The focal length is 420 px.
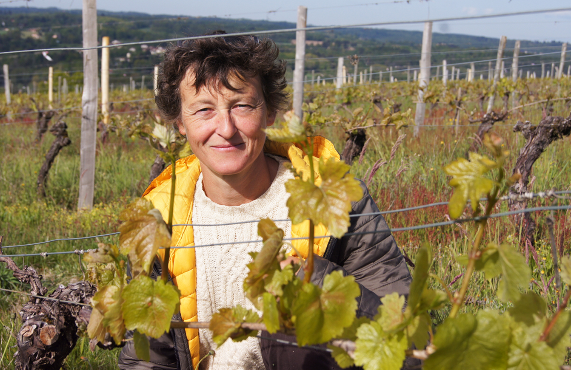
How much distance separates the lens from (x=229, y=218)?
5.87 feet

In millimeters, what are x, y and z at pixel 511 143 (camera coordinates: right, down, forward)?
(2537, -463, 4738)

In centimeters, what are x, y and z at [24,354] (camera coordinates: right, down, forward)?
(-90, 59, 145)

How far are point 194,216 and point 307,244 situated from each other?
0.57 m

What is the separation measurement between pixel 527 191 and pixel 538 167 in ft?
2.86

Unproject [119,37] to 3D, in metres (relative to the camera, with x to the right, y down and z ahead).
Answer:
(-30.10, -26.89, 76.69)

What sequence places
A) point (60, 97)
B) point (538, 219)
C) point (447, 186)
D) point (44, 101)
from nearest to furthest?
1. point (538, 219)
2. point (447, 186)
3. point (44, 101)
4. point (60, 97)

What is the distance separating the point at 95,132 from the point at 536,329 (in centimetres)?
476

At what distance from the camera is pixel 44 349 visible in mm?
1479

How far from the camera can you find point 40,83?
42.1 metres

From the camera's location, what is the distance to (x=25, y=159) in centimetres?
621

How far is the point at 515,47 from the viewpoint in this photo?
9.68 m

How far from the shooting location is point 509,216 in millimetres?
2891

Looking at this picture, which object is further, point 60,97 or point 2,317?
point 60,97

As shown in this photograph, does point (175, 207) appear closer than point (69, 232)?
Yes

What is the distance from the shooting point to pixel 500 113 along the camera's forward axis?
5.75m

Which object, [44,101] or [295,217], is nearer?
[295,217]

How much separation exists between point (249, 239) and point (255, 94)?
0.59 meters

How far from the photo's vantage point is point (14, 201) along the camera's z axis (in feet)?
16.3

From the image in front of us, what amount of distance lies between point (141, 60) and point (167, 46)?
61114mm

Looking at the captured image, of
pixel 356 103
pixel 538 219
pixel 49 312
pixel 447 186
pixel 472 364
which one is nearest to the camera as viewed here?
pixel 472 364

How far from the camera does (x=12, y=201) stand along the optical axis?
4957mm

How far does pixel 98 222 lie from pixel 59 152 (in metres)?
3.70
